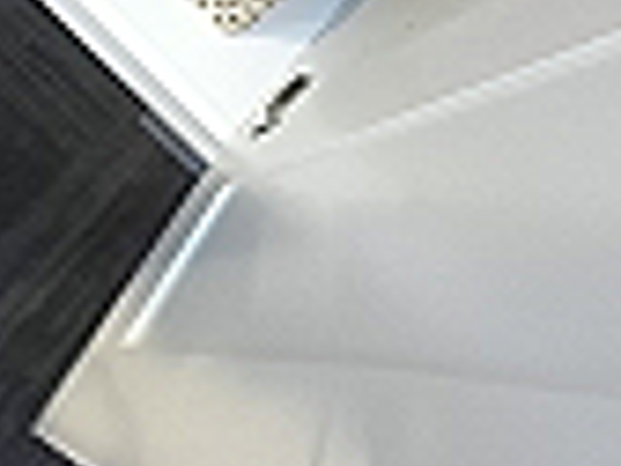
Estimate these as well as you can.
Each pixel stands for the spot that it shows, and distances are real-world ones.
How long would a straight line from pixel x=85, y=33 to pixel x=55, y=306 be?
33.0 centimetres.
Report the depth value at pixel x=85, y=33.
78.2 centimetres.
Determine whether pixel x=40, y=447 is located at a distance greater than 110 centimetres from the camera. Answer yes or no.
No.
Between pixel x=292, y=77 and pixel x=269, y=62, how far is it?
4.6 centimetres.
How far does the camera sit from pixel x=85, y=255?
78.2 centimetres.
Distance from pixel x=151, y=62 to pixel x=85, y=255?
24.3 centimetres.
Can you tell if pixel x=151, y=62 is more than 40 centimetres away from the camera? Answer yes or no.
Yes.
